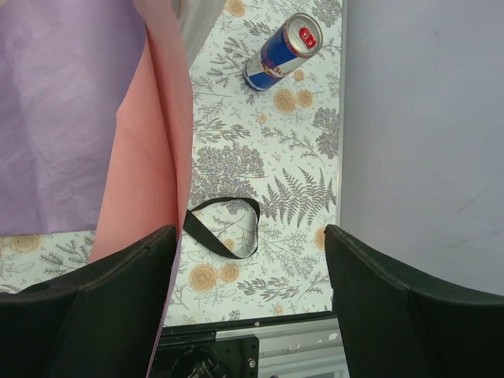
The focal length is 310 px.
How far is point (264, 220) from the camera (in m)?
0.48
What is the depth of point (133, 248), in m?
0.11
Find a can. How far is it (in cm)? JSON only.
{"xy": [296, 41], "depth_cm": 35.9}
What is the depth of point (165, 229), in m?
0.14
